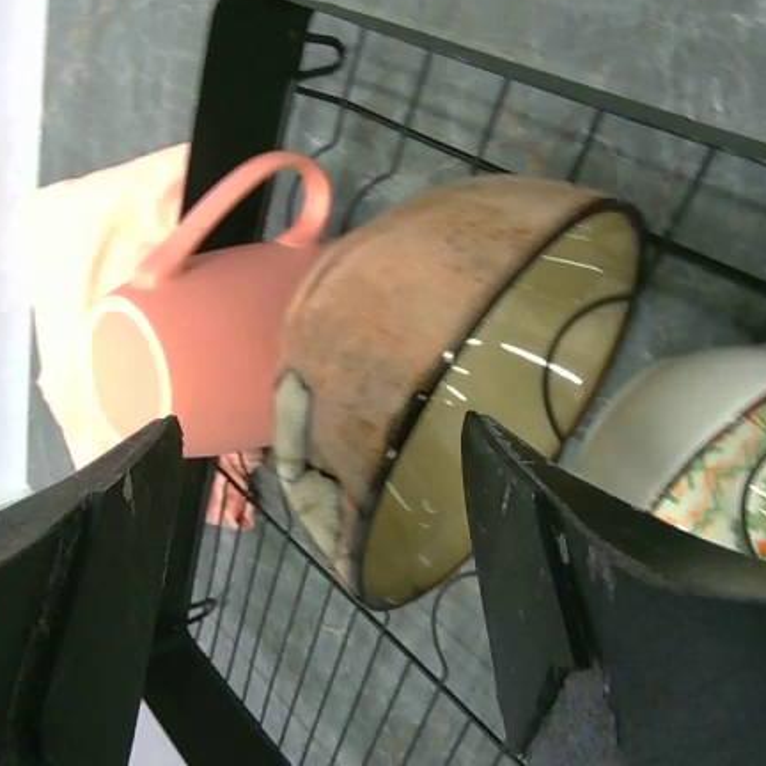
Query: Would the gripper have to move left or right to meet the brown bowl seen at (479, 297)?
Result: right
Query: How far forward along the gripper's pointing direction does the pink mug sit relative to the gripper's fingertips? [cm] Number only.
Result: 6
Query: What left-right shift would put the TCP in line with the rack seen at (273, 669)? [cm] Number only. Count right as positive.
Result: -3
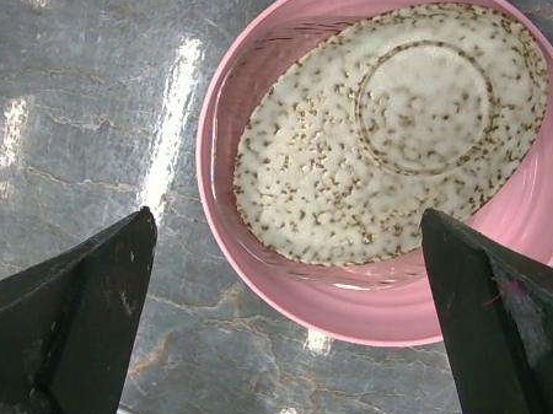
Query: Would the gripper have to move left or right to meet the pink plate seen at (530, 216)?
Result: right
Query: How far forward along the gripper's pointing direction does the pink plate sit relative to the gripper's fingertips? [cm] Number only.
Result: 6
